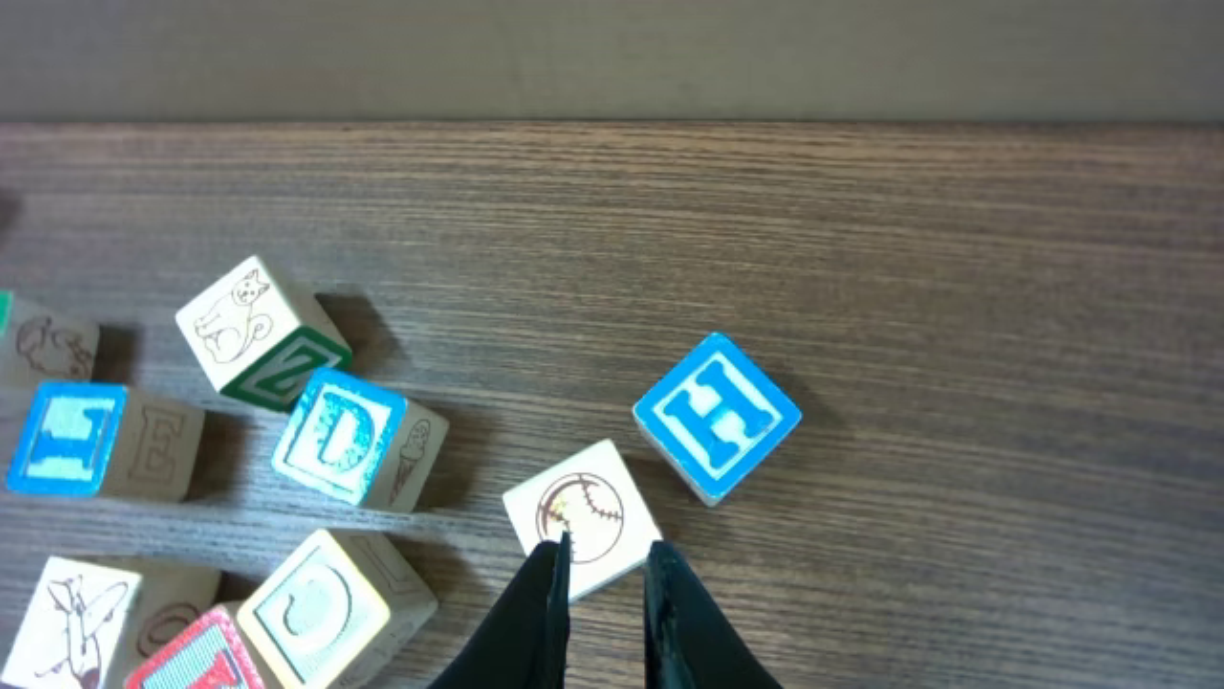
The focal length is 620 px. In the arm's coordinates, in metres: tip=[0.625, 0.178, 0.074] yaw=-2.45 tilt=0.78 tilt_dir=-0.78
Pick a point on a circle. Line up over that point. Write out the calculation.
Circle: at (580, 508)
Spot straight below the gripper: (626, 569)
Offset right in the picture: about -0.011 m
Offset up in the picture: about 0.013 m
Picture right, in the arm's axes = (cos(yaw), sin(yaw)) = (cos(-2.45), sin(-2.45)) = (-0.770, -0.638)
Picture up, in the arm's axes = (-sin(yaw), cos(yaw)) = (0.638, -0.770)
Move = offset right * picture right + offset up * picture up = -0.011 * (-0.770, -0.638) + 0.013 * (0.638, -0.770) = (0.017, -0.003) m
Target = tip + move = (0.625, 0.178) + (0.017, -0.003) = (0.642, 0.175) m
Distance to move = sqrt(0.017^2 + (-0.003)^2) = 0.017 m
Lined up already (within 0.02 m)? 0.017 < 0.02, so yes
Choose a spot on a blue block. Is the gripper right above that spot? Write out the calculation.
Blue block: at (716, 414)
Spot straight below the gripper: (626, 569)
Offset right in the picture: about 0.022 m
Offset up in the picture: about 0.035 m
Picture right, in the arm's axes = (cos(yaw), sin(yaw)) = (cos(-2.45), sin(-2.45)) = (-0.770, -0.638)
Picture up, in the arm's axes = (-sin(yaw), cos(yaw)) = (0.638, -0.770)
Move = offset right * picture right + offset up * picture up = 0.022 * (-0.770, -0.638) + 0.035 * (0.638, -0.770) = (0.005, -0.041) m
Target = tip + move = (0.625, 0.178) + (0.005, -0.041) = (0.630, 0.137) m
Distance to move = sqrt(0.005^2 + (-0.041)^2) = 0.041 m
Lined up (within 0.02 m)? 0.041 >= 0.02, so no
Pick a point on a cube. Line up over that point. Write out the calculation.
Cube: at (261, 333)
Spot straight below the gripper: (626, 569)
Offset right in the picture: about -0.101 m
Offset up in the picture: about 0.059 m
Picture right, in the arm's axes = (cos(yaw), sin(yaw)) = (cos(-2.45), sin(-2.45)) = (-0.770, -0.638)
Picture up, in the arm's axes = (-sin(yaw), cos(yaw)) = (0.638, -0.770)
Move = offset right * picture right + offset up * picture up = -0.101 * (-0.770, -0.638) + 0.059 * (0.638, -0.770) = (0.115, 0.019) m
Target = tip + move = (0.625, 0.178) + (0.115, 0.019) = (0.740, 0.197) m
Distance to move = sqrt(0.115^2 + 0.019^2) = 0.117 m
Lined up already (within 0.02 m)? 0.117 >= 0.02, so no
